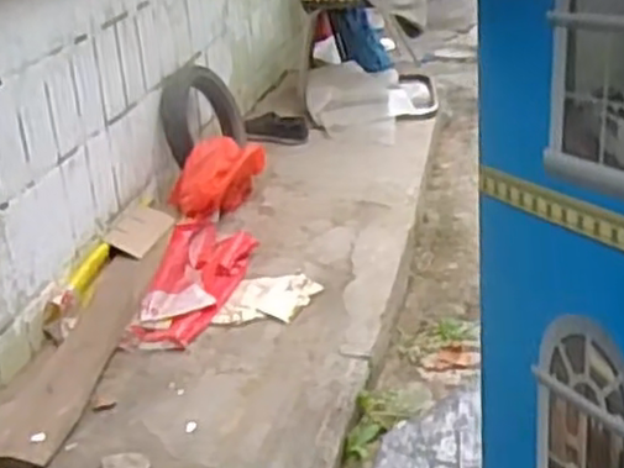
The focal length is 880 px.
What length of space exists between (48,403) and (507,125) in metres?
1.246

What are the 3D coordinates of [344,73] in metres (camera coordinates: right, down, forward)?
(0.096, -0.483, 2.617)

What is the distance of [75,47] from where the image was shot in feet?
5.285

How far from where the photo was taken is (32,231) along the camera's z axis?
1.556 metres

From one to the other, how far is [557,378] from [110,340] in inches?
51.91

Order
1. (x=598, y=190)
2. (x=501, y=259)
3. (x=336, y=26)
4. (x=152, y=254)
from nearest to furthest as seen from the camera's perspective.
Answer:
(x=598, y=190) < (x=501, y=259) < (x=152, y=254) < (x=336, y=26)

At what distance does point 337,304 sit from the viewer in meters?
1.719

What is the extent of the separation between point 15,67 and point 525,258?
4.112 ft

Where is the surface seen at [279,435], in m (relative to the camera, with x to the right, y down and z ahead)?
(-0.051, 0.319, 1.406)

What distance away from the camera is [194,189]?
6.292 ft

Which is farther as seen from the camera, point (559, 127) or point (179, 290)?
point (179, 290)

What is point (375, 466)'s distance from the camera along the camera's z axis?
1.450 m

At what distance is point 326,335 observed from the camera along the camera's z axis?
1.629 metres

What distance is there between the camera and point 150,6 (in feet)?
6.137

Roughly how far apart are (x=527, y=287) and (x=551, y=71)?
91 mm

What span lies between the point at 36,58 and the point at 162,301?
50.3cm

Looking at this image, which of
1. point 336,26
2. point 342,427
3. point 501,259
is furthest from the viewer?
point 336,26

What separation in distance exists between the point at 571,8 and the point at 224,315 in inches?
55.66

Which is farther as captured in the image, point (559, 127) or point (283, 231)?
point (283, 231)

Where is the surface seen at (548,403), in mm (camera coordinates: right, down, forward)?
(97, 69, 362)

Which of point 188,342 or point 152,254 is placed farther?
point 152,254

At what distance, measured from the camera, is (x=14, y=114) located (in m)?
1.452

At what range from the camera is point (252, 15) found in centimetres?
248.7
